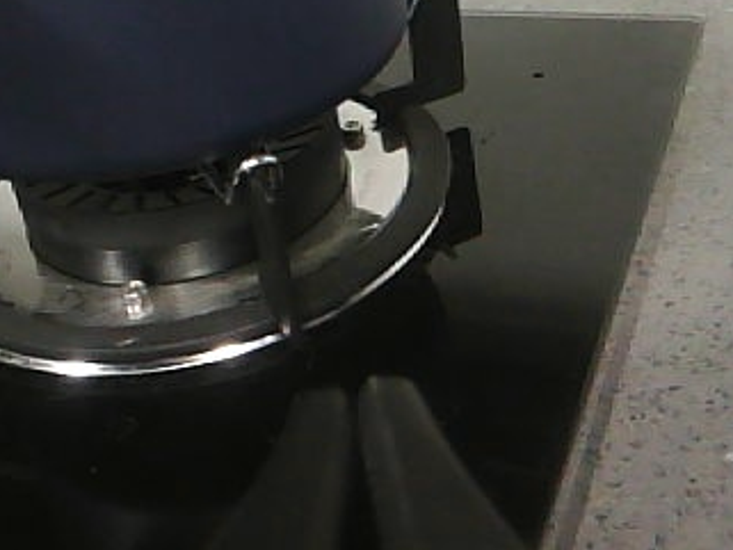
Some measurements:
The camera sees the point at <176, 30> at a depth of 265 millimeters.
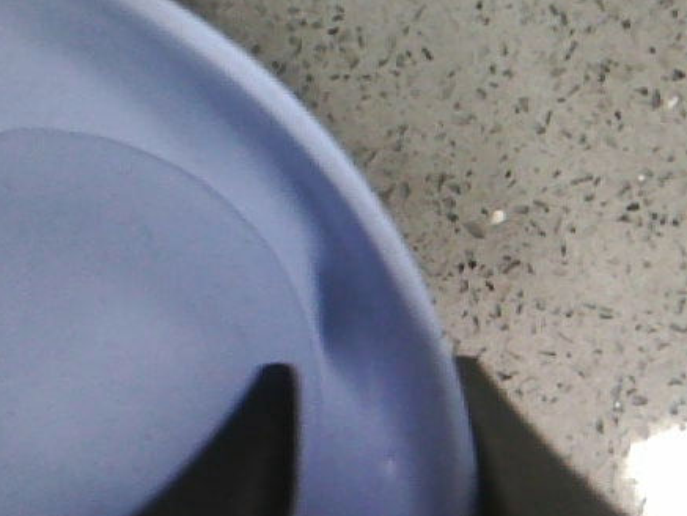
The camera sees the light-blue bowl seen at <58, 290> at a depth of 157 millimeters.
